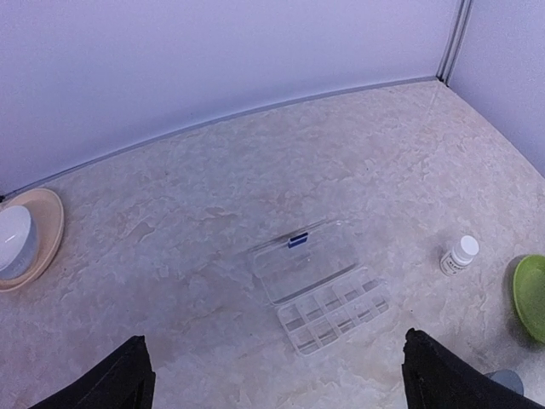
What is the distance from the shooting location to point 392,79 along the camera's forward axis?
0.692 m

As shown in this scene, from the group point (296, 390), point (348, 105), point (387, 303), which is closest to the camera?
point (296, 390)

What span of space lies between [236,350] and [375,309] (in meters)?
0.171

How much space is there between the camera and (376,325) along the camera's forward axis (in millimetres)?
322

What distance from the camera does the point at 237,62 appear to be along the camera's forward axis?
20.18 inches

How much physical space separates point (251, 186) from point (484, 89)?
683mm

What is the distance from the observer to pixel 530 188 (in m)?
0.452

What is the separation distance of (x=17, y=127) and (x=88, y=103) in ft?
0.502

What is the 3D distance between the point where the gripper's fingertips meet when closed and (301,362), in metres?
0.240

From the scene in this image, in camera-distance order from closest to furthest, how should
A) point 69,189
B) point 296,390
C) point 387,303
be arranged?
point 296,390, point 387,303, point 69,189

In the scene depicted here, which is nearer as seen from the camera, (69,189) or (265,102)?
(69,189)

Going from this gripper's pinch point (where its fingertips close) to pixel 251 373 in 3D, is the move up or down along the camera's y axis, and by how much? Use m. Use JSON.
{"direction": "down", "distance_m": 0.132}

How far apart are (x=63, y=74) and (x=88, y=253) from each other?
0.972ft

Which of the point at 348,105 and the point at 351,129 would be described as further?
the point at 348,105

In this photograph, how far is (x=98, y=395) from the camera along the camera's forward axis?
0.195ft

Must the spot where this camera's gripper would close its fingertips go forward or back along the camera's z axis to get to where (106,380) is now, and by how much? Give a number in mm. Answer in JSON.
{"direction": "back", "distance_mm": 29}

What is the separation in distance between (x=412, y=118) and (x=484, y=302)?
39.9 centimetres

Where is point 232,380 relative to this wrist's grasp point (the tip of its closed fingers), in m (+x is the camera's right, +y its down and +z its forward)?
(-0.046, 0.139, 0.193)

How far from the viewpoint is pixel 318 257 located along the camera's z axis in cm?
38.0

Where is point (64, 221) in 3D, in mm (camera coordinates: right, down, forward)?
(-347, 28, 416)

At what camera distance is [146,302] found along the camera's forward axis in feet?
1.120

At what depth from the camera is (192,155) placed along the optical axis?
1.635 feet

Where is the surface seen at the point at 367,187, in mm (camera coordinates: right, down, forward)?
(146, -28, 452)

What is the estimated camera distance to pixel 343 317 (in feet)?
1.082

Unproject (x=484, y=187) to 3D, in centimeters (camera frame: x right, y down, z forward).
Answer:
(38.3, -3.1, 45.2)

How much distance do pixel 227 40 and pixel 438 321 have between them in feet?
1.774

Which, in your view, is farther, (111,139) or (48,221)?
(111,139)
